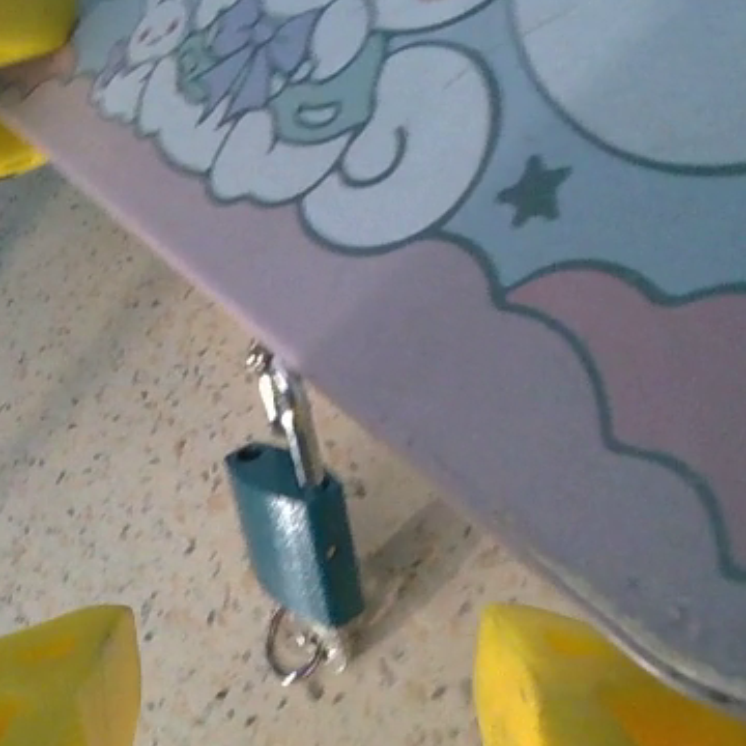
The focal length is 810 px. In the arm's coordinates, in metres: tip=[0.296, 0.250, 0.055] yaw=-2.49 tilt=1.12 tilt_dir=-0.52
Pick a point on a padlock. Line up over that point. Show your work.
Padlock: at (295, 539)
Spot straight below the gripper: (494, 685)
Gap right in the picture ≈ -0.019 m
Gap up in the picture ≈ 0.021 m
Picture right, in the arm's axes = (cos(yaw), sin(yaw)) = (cos(-2.49), sin(-2.49)) = (-0.795, -0.606)
Picture up, in the arm's axes = (-sin(yaw), cos(yaw)) = (0.606, -0.795)
Move = gap right · picture right + gap up · picture up = -0.019 · (-0.795, -0.606) + 0.021 · (0.606, -0.795) = (0.028, -0.005) m
New position = tip + move = (0.296, 0.250) + (0.028, -0.005) = (0.324, 0.245) m
Length of the move = √(0.028² + (-0.005)²) = 0.028 m
Lined up to begin with (within 0.02 m)? 0.028 ≥ 0.02, so no
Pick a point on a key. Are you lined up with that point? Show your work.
Key: at (295, 649)
Spot straight below the gripper: (494, 685)
Gap right in the picture ≈ -0.040 m
Gap up in the picture ≈ 0.009 m
Picture right, in the arm's axes = (cos(yaw), sin(yaw)) = (cos(-2.49), sin(-2.49)) = (-0.795, -0.606)
Picture up, in the arm's axes = (-sin(yaw), cos(yaw)) = (0.606, -0.795)
Move = gap right · picture right + gap up · picture up = -0.040 · (-0.795, -0.606) + 0.009 · (0.606, -0.795) = (0.037, 0.017) m
New position = tip + move = (0.296, 0.250) + (0.037, 0.017) = (0.333, 0.267) m
Length of the move = √(0.037² + 0.017²) = 0.041 m
Lined up (within 0.02 m)? 0.041 ≥ 0.02, so no
